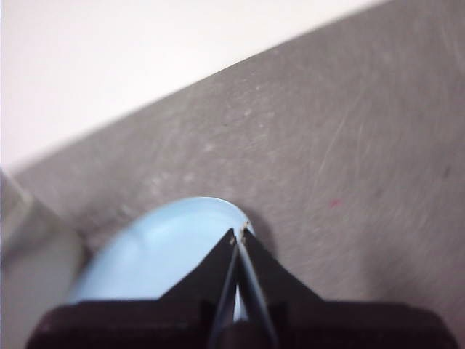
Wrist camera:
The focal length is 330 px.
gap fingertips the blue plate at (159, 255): 23.4 cm
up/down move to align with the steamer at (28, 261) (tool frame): 10.8 cm down
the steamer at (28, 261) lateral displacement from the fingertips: 18.8 cm left
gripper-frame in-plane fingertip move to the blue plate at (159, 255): 8.2 cm left; 13.2 cm down
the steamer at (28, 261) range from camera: 29.5 cm
